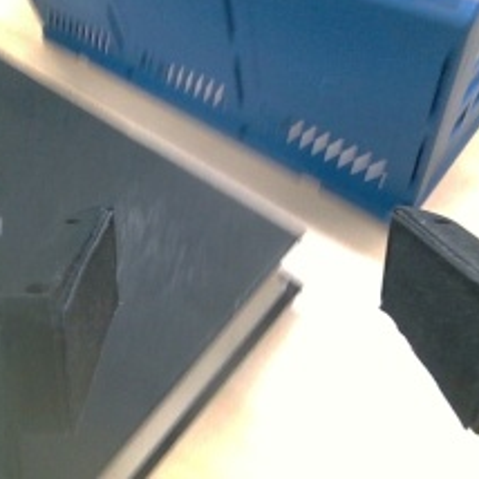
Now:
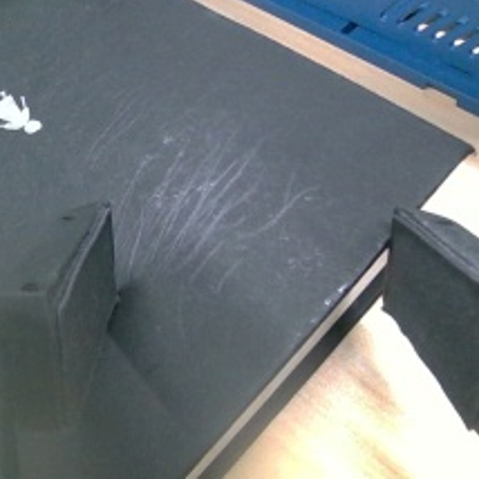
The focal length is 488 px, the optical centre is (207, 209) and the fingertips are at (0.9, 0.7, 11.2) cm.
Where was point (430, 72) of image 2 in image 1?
[300, 167]
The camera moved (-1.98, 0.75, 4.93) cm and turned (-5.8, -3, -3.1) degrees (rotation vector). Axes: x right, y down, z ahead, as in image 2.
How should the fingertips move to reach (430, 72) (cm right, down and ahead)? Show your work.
Match in image 1: (300, 167)
Lens distortion: small
Corrected for the turn = (300, 167) rotated by (5.8, 3, 3.1) degrees = (332, 122)
Parallax in x = 332 − 430 = -98 px
Pixels from centre = 332 − 207 = 125 px
Depth = (focal length × move right − pixels from centre × move ahead) ÷ parallax = (488 × (-1.98) − 125 × 4.93) ÷ (-98) = (-966.24 − 616.25) ÷ (-98) = -1582.49 ÷ (-98) = 16.1 cm
Right of the camera = (x − centre x) × depth ÷ focal length = (430 − 207) × 16.1 ÷ 488 = 7.4 cm
Down from the camera = (y − centre y) × depth ÷ focal length = (72 − 209) × 16.1 ÷ 488 = -4.5 cm
Offset = (right, down, depth) − fingertips = (7.4, -4.5, 16.1) − (0.9, 0.7, 11.2) = (6.5, -5.2, 4.9) cm
Is that point where the fingertips would close? no
